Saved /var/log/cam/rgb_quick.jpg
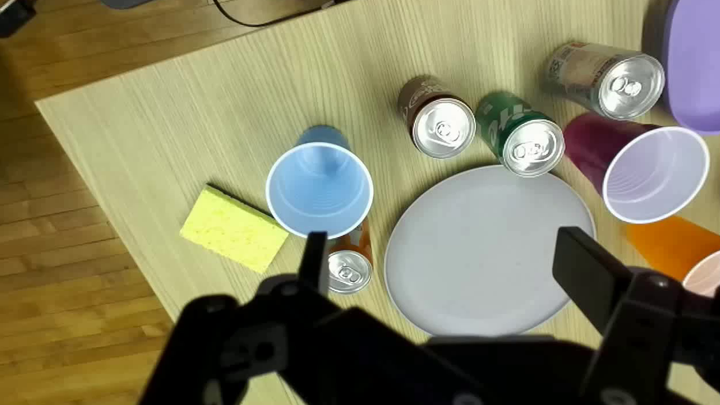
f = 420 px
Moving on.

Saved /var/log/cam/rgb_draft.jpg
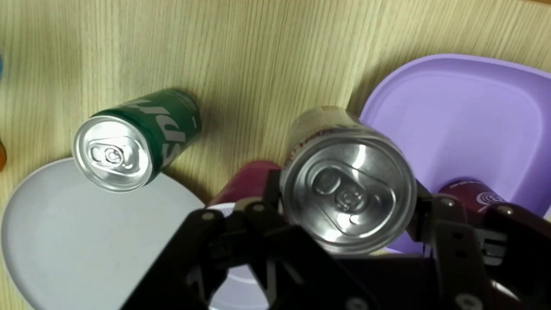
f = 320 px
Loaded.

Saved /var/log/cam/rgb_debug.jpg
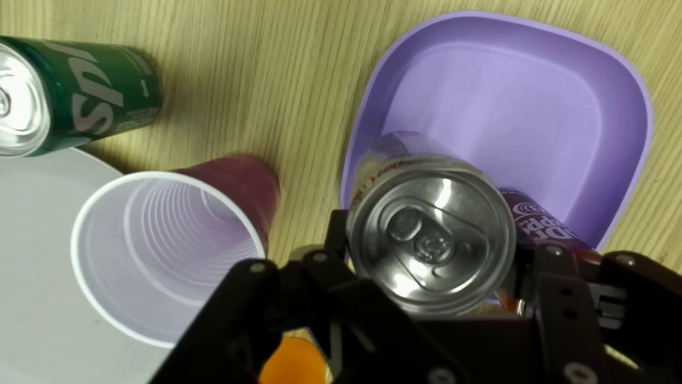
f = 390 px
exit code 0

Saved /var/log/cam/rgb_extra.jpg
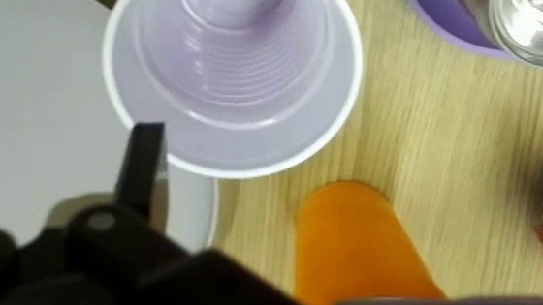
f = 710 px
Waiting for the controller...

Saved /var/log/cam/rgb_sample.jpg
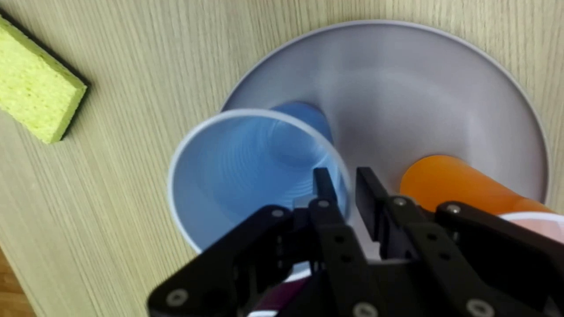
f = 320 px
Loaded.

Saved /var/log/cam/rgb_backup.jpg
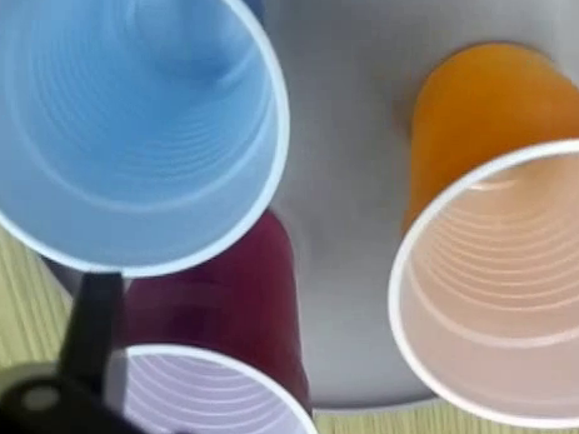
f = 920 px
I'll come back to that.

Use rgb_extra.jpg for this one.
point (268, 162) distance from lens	275 millimeters
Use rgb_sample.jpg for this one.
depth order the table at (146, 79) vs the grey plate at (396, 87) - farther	the table
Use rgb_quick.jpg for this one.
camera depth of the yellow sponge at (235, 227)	489 millimeters
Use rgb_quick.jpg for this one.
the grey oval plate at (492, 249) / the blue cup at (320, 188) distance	235 millimeters
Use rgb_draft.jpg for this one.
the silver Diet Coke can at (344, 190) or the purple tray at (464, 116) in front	the silver Diet Coke can
